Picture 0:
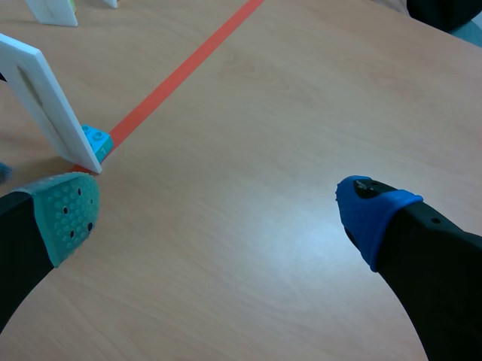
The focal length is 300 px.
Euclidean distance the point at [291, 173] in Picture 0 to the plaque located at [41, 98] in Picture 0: 246 millimeters
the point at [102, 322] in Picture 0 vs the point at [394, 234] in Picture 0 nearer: the point at [394, 234] in Picture 0
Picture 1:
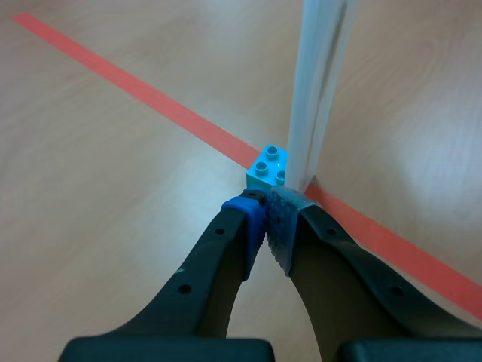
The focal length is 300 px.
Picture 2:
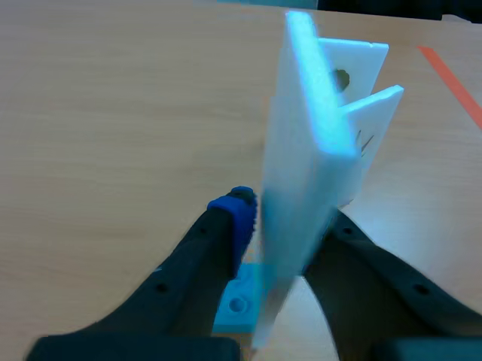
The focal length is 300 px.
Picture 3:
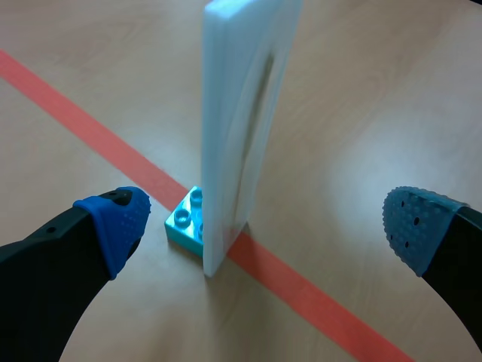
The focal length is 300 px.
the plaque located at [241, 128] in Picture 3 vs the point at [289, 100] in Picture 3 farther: the point at [289, 100] in Picture 3
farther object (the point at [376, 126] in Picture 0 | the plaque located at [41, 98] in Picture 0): the point at [376, 126] in Picture 0
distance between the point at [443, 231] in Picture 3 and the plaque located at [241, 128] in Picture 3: 65 millimeters
